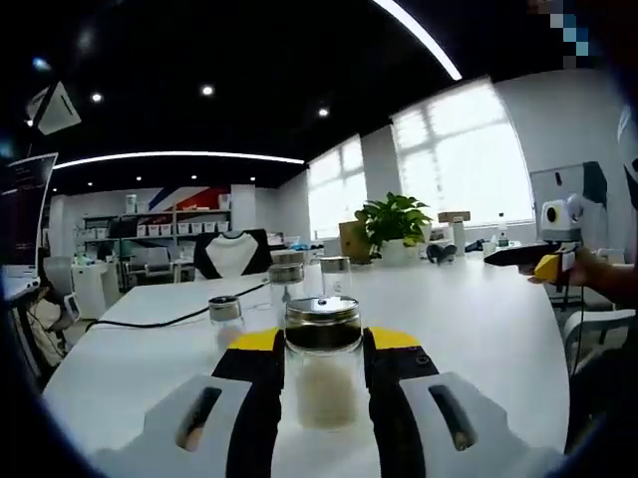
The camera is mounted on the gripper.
1. What depth does the camera see the surface at column 320, row 278 at?
Around 86 cm.
2. The surface at column 391, row 125 or the surface at column 191, row 203: which one is farther away from the camera?
It's the surface at column 191, row 203.
3. If I'm looking through this camera, how far away is the surface at column 375, row 199?
Somewhere near 308 cm.
4. What depth does the camera see the surface at column 307, row 252 at?
Close to 332 cm.
5. whats closer to the camera the surface at column 216, row 308 or the surface at column 415, row 137
The surface at column 216, row 308 is closest.
6. How far is it from the surface at column 391, row 125 over to the surface at column 191, row 203?
I'd say 467 cm.
7. The surface at column 375, row 199 and the surface at column 216, row 308: distance?
The distance is about 306 cm.
